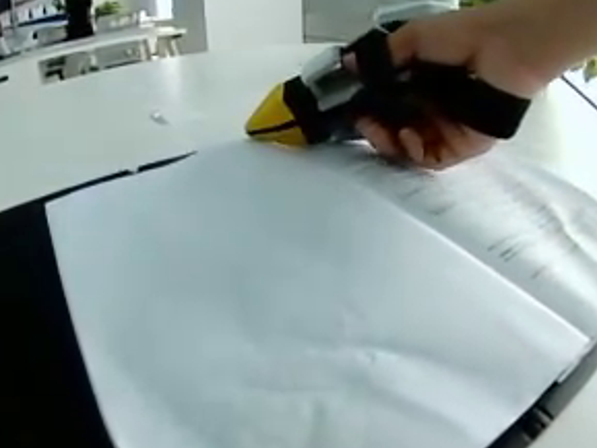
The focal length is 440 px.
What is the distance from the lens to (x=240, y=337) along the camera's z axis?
16.9 centimetres

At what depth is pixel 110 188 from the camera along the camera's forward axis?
0.30m

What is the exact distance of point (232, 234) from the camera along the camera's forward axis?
0.24 metres

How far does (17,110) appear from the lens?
629 mm

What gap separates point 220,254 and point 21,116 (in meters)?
0.57

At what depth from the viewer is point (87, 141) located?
416 mm

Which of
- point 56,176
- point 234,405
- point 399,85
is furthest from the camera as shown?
point 56,176

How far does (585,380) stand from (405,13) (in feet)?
0.87

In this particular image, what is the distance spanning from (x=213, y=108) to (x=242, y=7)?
2565 mm

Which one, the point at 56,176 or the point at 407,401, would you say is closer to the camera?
the point at 407,401

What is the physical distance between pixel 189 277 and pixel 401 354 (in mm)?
106

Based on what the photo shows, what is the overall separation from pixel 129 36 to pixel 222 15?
63.9cm

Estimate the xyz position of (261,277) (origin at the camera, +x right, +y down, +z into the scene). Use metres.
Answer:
(-0.017, 0.025, 0.203)

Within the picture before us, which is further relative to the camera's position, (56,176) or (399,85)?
(56,176)

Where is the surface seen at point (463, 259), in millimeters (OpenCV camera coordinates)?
(85, 15, 211)

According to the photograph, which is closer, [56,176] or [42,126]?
[56,176]

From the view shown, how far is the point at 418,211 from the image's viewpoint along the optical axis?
0.25 meters

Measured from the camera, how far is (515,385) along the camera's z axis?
144 millimetres

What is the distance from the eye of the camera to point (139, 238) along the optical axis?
0.780 feet

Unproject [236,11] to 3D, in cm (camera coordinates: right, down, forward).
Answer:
(-36.5, -144.6, 266.6)

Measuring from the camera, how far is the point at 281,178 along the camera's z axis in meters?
0.29

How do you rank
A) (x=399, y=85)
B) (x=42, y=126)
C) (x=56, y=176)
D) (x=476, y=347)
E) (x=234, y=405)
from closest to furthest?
(x=234, y=405) → (x=476, y=347) → (x=399, y=85) → (x=56, y=176) → (x=42, y=126)

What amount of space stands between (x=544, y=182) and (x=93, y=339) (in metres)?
0.33
